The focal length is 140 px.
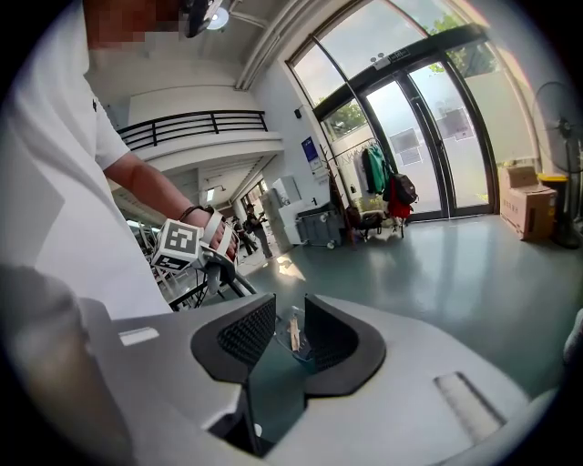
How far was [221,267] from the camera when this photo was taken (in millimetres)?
283

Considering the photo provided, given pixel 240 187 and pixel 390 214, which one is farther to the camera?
pixel 240 187

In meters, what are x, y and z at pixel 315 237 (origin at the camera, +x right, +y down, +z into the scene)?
(0.503, 0.166, 2.773)

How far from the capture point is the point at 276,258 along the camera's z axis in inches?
122.01

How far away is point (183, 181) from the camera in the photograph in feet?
9.10

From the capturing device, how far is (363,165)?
170.3 centimetres

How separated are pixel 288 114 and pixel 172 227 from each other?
11.139 feet

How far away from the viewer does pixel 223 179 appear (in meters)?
3.95

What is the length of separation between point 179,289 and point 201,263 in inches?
39.60

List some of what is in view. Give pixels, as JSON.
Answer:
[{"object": "dustpan", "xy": [293, 339]}]

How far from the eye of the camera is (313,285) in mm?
1564

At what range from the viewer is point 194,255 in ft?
0.68

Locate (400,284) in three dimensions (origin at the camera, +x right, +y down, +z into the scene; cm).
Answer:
(97.2, 49.4, 98.9)

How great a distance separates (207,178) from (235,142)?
1514 millimetres

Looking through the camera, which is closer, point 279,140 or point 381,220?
point 381,220

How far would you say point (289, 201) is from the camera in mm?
3191

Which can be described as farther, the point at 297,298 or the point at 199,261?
the point at 297,298

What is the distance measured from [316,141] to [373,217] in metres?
1.75
